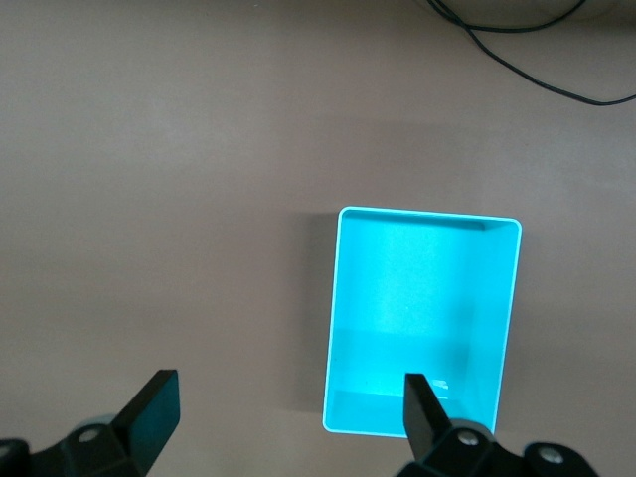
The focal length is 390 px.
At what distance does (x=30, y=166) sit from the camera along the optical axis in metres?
0.613

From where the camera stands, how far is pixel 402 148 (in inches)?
23.15

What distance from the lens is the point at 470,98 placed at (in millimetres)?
575

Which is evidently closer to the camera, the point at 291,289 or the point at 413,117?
the point at 413,117

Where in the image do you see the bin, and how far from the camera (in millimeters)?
(423, 297), 613 millimeters

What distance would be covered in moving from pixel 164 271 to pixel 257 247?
0.160 m

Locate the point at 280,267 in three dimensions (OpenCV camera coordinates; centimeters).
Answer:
(-6.3, 4.4, 61.7)

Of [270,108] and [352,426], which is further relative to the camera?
[270,108]

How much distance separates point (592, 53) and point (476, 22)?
0.177 m

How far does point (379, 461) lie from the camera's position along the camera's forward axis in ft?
2.133

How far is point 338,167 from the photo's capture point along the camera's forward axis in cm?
59.5

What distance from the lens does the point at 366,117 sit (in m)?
0.585

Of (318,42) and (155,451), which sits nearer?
(155,451)

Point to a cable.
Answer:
[515, 70]

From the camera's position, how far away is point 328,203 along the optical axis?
602 mm

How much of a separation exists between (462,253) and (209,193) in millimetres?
410

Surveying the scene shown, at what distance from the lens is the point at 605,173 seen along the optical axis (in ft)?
1.905

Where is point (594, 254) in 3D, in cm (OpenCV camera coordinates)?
(42.9, 2.3, 59.6)

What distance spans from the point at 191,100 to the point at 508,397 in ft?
2.288
